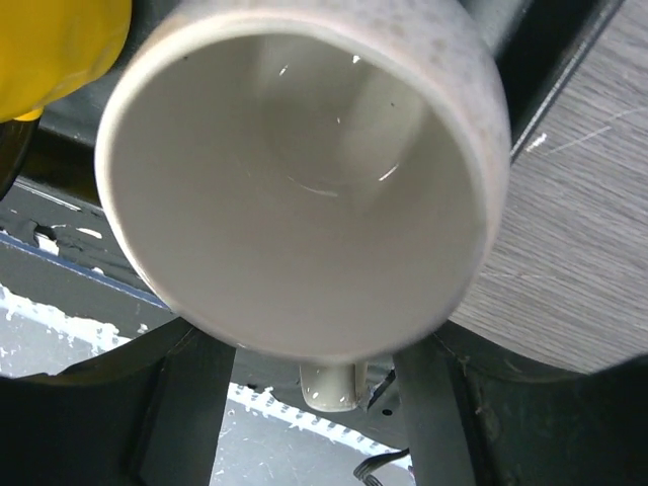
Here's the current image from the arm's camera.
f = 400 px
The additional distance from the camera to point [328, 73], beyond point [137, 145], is 0.049 m.
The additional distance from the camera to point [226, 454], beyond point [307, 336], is 0.216 m.
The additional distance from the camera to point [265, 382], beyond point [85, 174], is 0.081 m.
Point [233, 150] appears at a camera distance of 0.122 m.
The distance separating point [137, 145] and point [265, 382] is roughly 0.199 m.
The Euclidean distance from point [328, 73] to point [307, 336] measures 0.086 m.
